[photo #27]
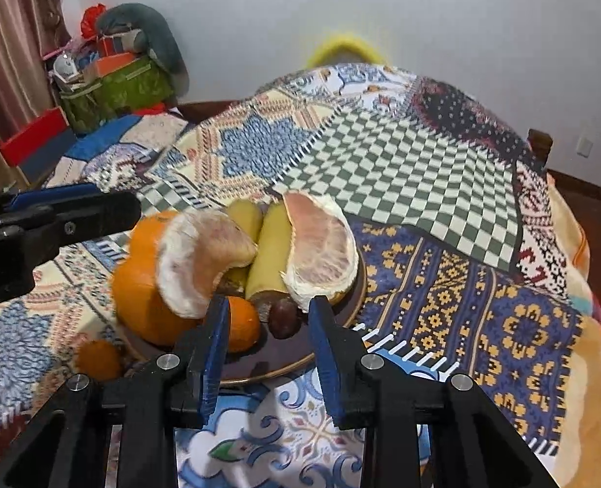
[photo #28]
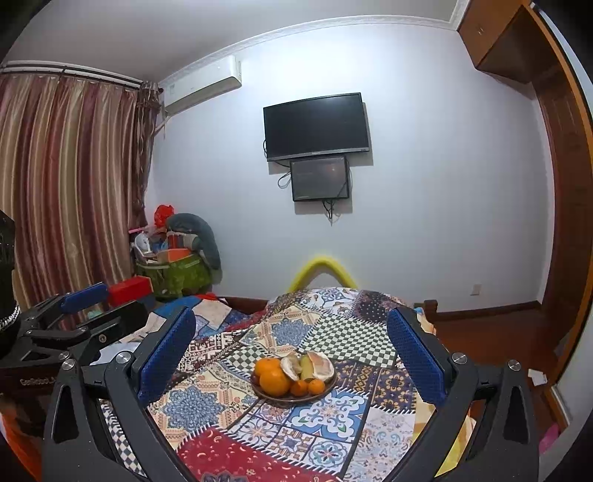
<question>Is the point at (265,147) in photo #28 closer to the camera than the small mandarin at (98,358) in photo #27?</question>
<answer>No.</answer>
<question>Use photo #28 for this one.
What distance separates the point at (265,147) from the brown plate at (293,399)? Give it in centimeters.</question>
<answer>154.8 centimeters.</answer>
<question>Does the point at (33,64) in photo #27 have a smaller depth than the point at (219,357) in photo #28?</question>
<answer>No.</answer>
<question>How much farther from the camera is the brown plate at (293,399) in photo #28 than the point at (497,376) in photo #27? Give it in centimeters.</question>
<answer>22.8 centimeters.</answer>
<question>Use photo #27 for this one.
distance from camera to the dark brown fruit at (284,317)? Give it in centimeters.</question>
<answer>18.0 centimeters.</answer>
